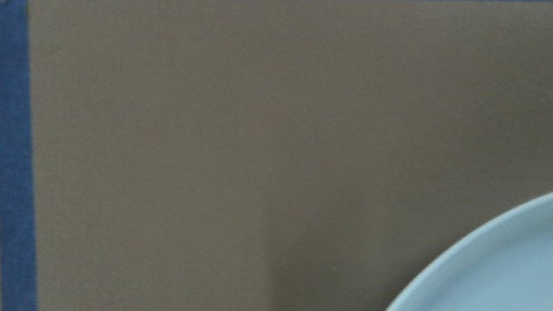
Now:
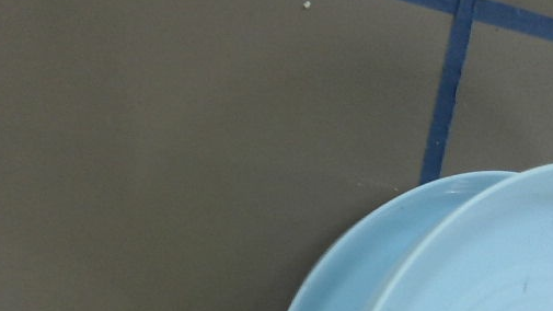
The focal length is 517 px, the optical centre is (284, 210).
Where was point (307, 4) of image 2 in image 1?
out of view
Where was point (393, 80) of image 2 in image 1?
out of view
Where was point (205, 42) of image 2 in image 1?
out of view
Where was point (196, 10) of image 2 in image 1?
out of view
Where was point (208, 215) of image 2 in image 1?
out of view
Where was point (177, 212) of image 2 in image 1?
out of view
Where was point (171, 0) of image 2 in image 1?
out of view
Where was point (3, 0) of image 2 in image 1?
out of view
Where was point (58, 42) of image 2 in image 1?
out of view
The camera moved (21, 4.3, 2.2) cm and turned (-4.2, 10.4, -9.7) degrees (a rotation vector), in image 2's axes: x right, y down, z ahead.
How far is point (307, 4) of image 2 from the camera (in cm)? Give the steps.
In image 1: out of view, so can't triangulate
Estimated depth ≈ 20.7 cm
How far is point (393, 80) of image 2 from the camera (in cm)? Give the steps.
In image 1: out of view, so can't triangulate
Estimated depth ≈ 22.3 cm
